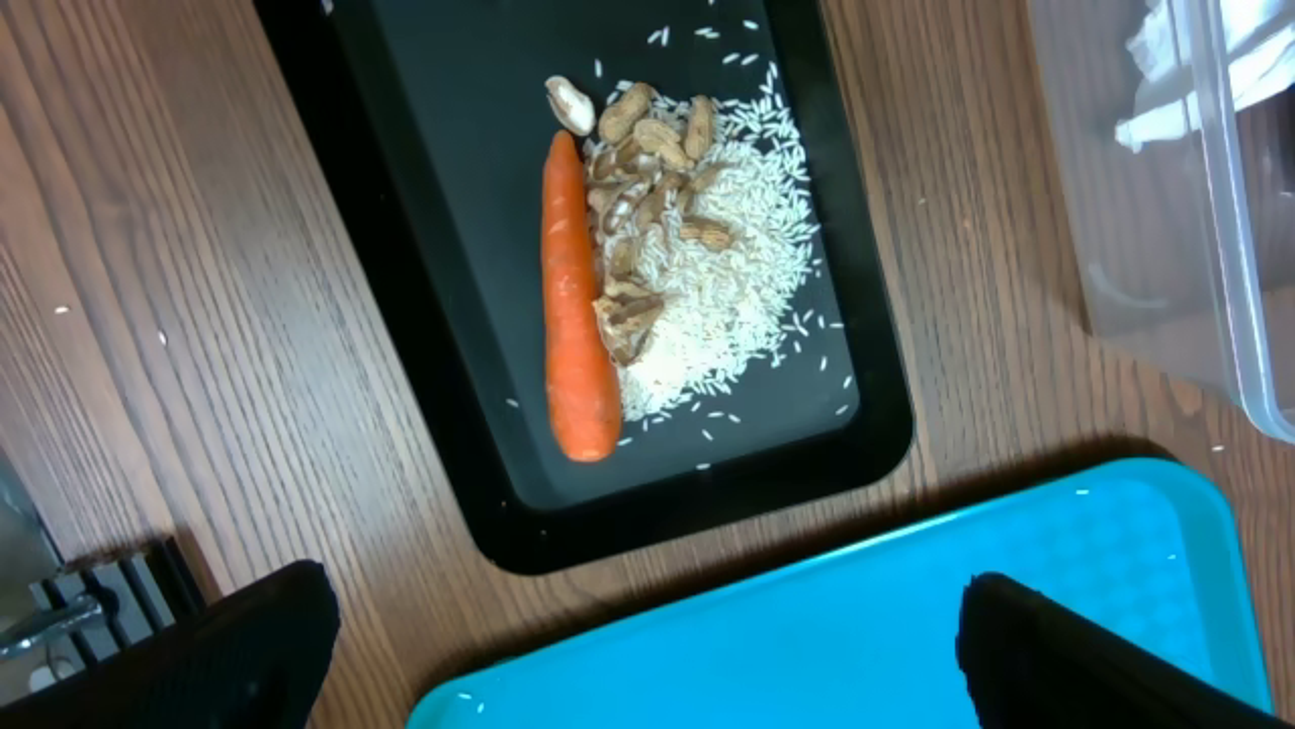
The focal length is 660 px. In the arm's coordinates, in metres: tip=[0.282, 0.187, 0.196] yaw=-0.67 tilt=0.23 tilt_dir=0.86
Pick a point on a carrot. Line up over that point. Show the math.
Carrot: at (581, 383)
Going straight down, the gripper lands at: (645, 351)
Offset right in the image ~ -0.026 m
Offset up in the image ~ -0.013 m
Image right, in the arm's axes = (cos(yaw), sin(yaw)) = (cos(-0.67), sin(-0.67)) = (0.784, -0.621)
Image up, in the arm's axes = (-sin(yaw), cos(yaw)) = (0.621, 0.784)
Move = offset right * image right + offset up * image up = -0.026 * (0.784, -0.621) + (-0.013) * (0.621, 0.784) = (-0.028, 0.006) m
Target = tip + move = (0.282, 0.187) + (-0.028, 0.006) = (0.254, 0.193) m
Distance to move = sqrt((-0.028)**2 + 0.006**2) = 0.029 m
Lined up to begin with (within 0.02 m)? 0.029 >= 0.02, so no
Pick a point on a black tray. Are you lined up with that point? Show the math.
Black tray: at (429, 63)
Going straight down, the gripper lands at: (645, 351)
Offset right in the image ~ -0.088 m
Offset up in the image ~ 0.114 m
Image right, in the arm's axes = (cos(yaw), sin(yaw)) = (cos(-0.67), sin(-0.67)) = (0.784, -0.621)
Image up, in the arm's axes = (-sin(yaw), cos(yaw)) = (0.621, 0.784)
Move = offset right * image right + offset up * image up = -0.088 * (0.784, -0.621) + 0.114 * (0.621, 0.784) = (0.002, 0.144) m
Target = tip + move = (0.282, 0.187) + (0.002, 0.144) = (0.284, 0.331) m
Distance to move = sqrt(0.002**2 + 0.144**2) = 0.144 m
Lined up (within 0.02 m)? 0.144 >= 0.02, so no
